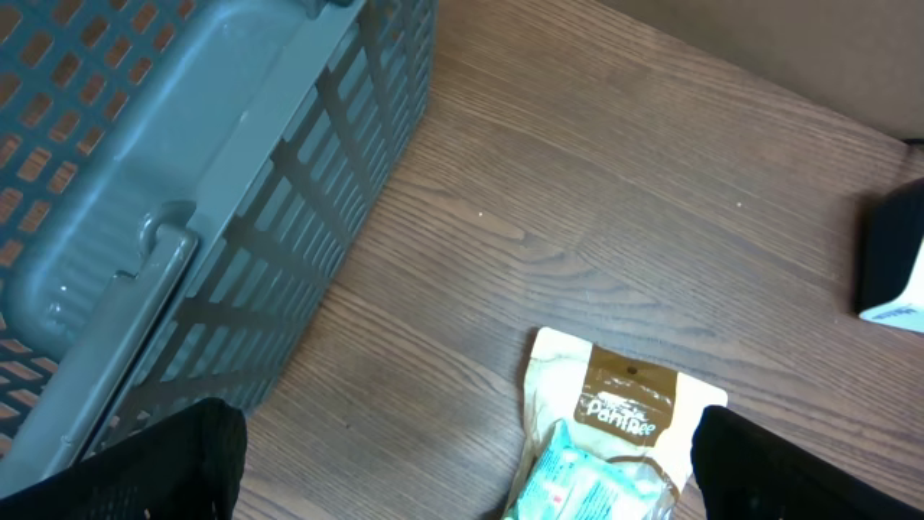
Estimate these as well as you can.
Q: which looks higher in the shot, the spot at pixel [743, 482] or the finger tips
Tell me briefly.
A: The finger tips are higher in the shot.
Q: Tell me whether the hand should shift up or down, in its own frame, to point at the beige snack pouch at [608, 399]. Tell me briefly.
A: It's down in the gripper's frame.
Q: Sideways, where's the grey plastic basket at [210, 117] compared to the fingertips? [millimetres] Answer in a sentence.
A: The off-center distance of the grey plastic basket at [210, 117] from the gripper centerline is 233mm to the left.
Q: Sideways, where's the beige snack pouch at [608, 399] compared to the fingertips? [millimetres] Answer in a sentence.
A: The off-center distance of the beige snack pouch at [608, 399] from the gripper centerline is 111mm to the right.
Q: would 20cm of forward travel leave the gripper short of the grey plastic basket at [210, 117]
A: yes
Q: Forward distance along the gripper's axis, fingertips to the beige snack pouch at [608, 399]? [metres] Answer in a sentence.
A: The approach-axis offset between the TCP and the beige snack pouch at [608, 399] is 0.20m.
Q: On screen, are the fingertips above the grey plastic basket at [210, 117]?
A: No.
